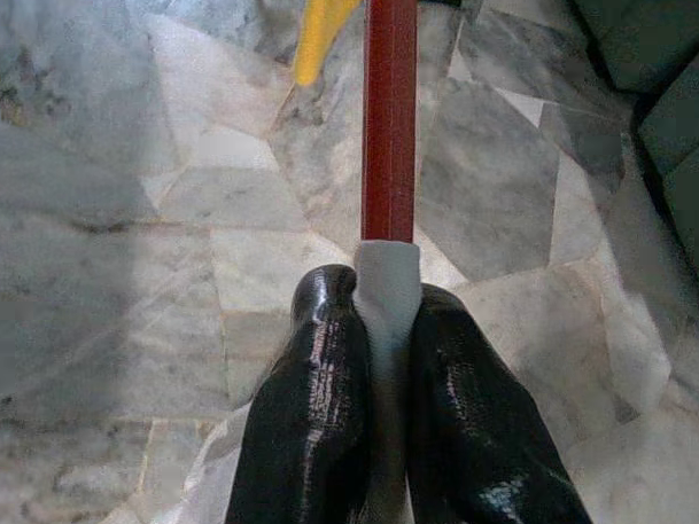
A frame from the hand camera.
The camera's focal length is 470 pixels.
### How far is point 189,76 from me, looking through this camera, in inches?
34.9 in.

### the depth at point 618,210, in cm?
104.5 cm.

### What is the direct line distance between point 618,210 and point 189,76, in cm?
96.1 cm.

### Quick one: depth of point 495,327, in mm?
838 mm.

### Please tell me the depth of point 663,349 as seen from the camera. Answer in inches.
36.4 in.

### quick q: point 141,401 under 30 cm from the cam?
No.

